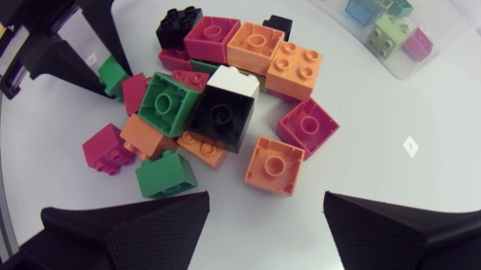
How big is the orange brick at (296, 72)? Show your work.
True size: about 3.0 cm
Endpoints: (271, 63), (315, 79)
Size in the image = sqrt((315 - 271)^2 + (79 - 63)^2) = 47 px
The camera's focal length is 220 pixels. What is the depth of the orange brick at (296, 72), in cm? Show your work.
Depth = focal length * true size / size in the image = 220 * 3.0 / 47 = 14.0 cm
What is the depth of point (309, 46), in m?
0.20
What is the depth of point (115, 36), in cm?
12.7
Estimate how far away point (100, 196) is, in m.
0.14
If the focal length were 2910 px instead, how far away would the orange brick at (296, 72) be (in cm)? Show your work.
Depth = focal length * true size / size in the image = 2910 * 3.0 / 47 = 185.7 cm
